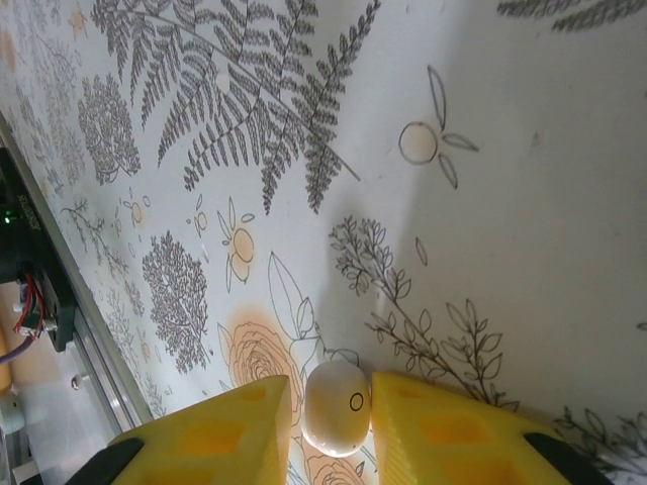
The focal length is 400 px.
The range from the camera to the white earbud at pixel (337, 407) is 9.0 cm.
In this image, the depth of the surface at (467, 322) is roughly 7.6 cm.
A straight line from the surface at (358, 299) to the white earbud at pixel (337, 407) would be 2.5 cm long.
The distance between the lens and the surface at (372, 40) is 7.9 cm.
